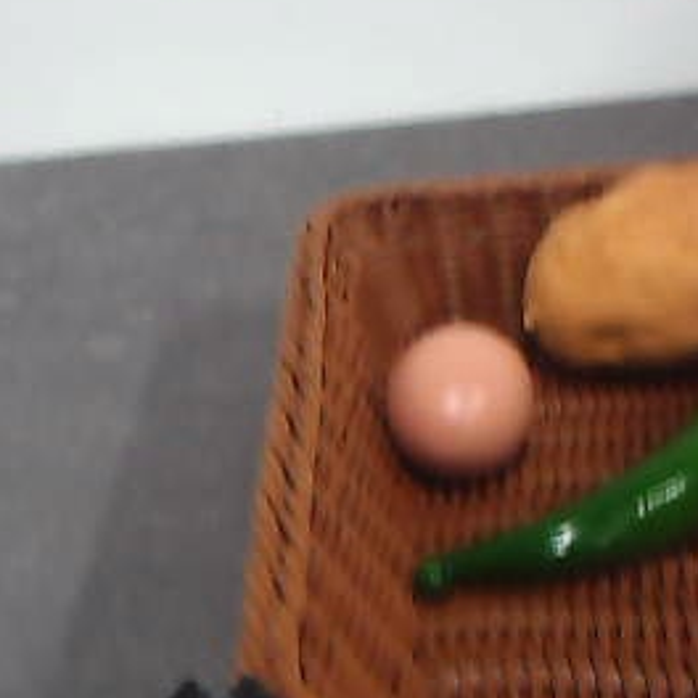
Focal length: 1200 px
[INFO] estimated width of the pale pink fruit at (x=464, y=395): 43 millimetres.
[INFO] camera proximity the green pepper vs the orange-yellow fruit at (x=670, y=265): The green pepper.
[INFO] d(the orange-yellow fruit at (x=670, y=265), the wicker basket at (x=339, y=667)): 184 millimetres.
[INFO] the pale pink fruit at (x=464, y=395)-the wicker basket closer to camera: The wicker basket.
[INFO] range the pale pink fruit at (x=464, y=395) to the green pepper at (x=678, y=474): 61 millimetres.
